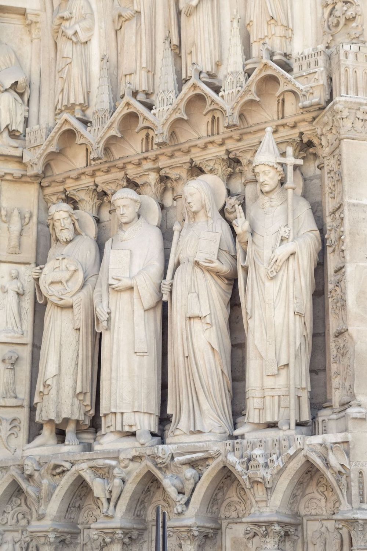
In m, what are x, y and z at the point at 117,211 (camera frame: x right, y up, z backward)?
(-0.67, 0.65, -10.76)

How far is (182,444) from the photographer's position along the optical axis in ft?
31.9

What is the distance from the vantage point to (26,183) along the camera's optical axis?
11.8m

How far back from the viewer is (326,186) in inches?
388

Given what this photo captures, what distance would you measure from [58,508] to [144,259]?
2587 mm

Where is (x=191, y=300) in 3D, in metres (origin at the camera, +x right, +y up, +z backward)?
(0.07, -0.24, -9.95)

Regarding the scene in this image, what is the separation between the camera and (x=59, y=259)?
11.0m

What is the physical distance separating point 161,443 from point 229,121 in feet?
10.5

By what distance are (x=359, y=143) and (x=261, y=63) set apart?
128cm

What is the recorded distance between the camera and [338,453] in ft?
28.8

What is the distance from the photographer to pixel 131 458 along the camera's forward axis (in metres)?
9.95

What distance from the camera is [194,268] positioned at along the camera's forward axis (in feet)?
33.1

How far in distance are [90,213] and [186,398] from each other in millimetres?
2670

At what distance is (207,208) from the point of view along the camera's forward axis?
10.3 m

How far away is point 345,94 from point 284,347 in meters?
2.38

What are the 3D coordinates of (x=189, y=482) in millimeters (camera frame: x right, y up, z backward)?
(58, -1865, -9539)

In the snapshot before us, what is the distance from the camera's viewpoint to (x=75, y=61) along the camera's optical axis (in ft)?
38.0

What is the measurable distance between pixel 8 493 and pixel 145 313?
93.8 inches
